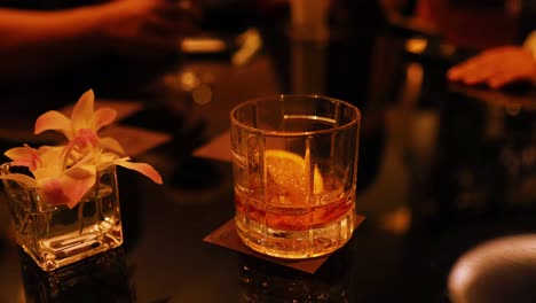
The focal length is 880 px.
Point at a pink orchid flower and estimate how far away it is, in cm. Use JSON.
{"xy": [80, 122], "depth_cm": 60.4}
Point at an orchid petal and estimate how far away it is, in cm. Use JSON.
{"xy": [69, 186], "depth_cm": 54.3}
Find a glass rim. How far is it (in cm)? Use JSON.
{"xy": [293, 133], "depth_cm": 54.7}
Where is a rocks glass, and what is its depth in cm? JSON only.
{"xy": [294, 173], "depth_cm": 57.2}
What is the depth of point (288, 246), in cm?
56.1
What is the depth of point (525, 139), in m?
0.786
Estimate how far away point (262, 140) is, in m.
0.556
